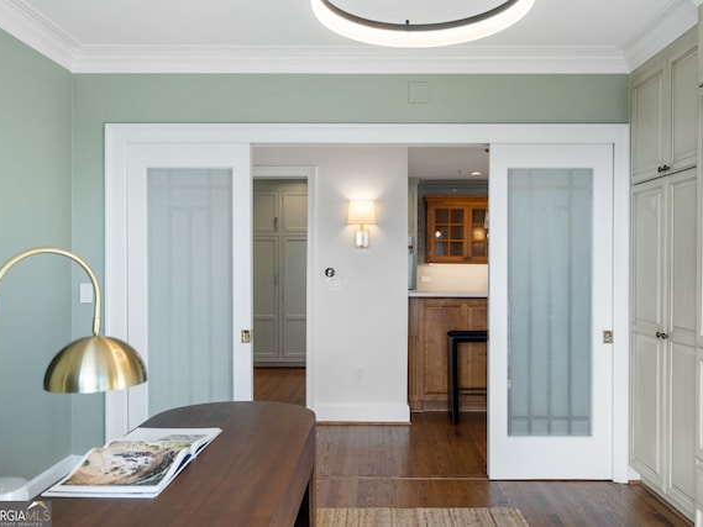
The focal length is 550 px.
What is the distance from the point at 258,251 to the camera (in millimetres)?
7074

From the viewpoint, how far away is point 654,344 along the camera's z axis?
9.80 ft

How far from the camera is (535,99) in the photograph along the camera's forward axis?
3.31m

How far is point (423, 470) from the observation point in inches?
140

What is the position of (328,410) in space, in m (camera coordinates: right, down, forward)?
(-0.19, 1.22, 4.61)

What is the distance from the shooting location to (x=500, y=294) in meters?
3.33

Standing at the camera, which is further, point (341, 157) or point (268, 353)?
point (268, 353)

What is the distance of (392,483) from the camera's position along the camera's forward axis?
11.0ft

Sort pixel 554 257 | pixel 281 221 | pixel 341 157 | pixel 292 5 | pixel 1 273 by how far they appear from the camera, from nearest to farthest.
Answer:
pixel 1 273
pixel 292 5
pixel 554 257
pixel 341 157
pixel 281 221

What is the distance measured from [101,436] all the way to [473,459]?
7.83 ft

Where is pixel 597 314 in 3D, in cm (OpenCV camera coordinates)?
(149, 31, 332)

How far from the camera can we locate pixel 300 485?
168cm

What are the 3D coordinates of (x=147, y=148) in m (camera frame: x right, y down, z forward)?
(-1.24, -0.70, 3.40)

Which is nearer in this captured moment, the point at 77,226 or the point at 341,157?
the point at 77,226

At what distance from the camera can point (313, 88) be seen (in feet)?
11.0

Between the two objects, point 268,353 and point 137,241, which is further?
point 268,353

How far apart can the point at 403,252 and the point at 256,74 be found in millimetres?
1924

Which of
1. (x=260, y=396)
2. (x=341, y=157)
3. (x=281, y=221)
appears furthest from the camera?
(x=281, y=221)

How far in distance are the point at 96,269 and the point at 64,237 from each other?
10.1 inches

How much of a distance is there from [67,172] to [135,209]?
0.43 m

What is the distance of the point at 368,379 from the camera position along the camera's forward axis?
4627 millimetres

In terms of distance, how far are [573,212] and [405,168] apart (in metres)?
1.64

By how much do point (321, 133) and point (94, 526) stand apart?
8.41ft
